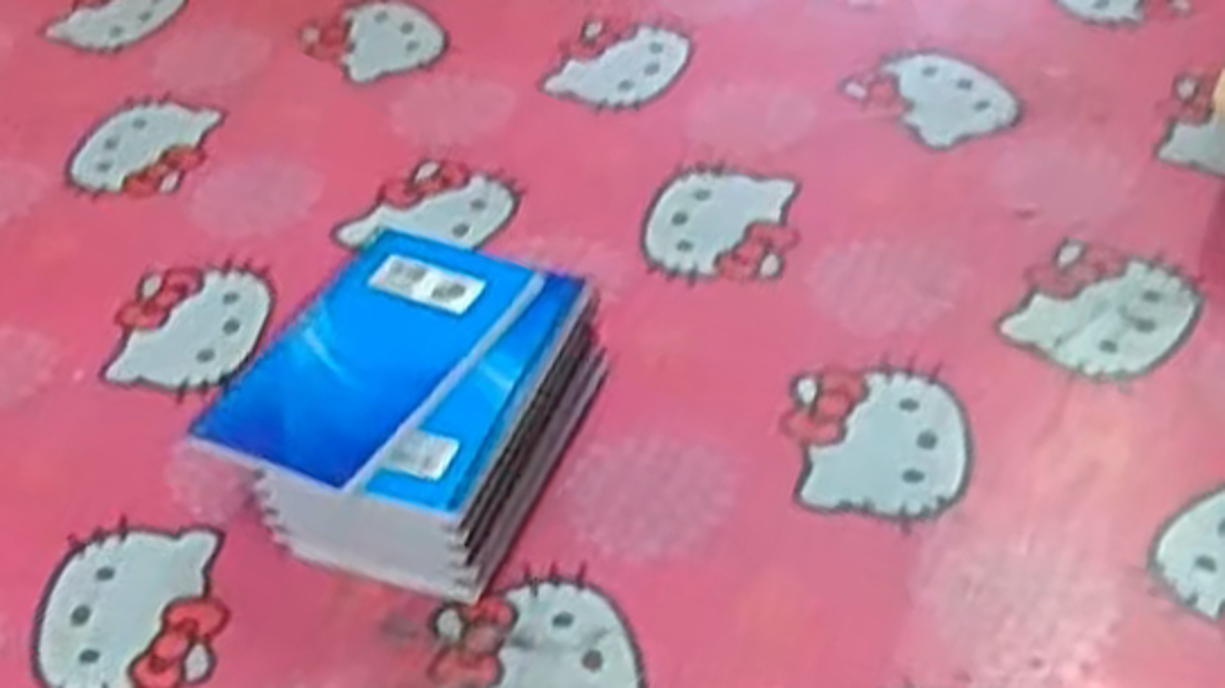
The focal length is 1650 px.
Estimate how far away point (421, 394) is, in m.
0.639
